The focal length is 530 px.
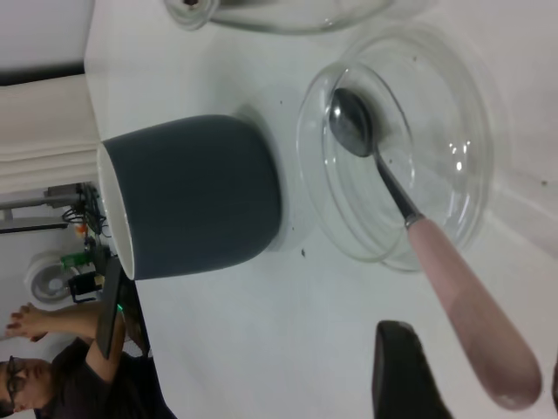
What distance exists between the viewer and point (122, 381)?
1.889 metres

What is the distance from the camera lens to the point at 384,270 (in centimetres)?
22.7

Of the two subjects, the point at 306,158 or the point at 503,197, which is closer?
the point at 503,197

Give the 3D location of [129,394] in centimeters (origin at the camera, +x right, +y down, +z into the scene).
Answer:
(-51.0, 63.2, 188.2)

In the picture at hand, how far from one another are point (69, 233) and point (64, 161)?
191.3cm

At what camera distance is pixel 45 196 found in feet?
6.555

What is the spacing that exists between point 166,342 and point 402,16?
2.128 ft

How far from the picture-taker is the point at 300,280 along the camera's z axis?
306 mm

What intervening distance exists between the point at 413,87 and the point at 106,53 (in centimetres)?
57.1

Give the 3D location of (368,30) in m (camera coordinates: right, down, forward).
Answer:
(0.035, -0.070, 0.201)

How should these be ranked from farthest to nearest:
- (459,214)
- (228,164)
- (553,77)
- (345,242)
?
(228,164) > (345,242) > (459,214) > (553,77)

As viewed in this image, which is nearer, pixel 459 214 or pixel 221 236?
pixel 459 214

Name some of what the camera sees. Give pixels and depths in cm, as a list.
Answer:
- person (35, 367): 179.3 cm

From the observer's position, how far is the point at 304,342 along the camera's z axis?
32.0 centimetres

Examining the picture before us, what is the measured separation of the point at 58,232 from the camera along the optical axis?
263.6cm

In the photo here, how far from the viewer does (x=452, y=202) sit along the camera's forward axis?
182 millimetres

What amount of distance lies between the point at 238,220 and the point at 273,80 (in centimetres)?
7.6

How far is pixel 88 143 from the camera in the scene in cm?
86.9
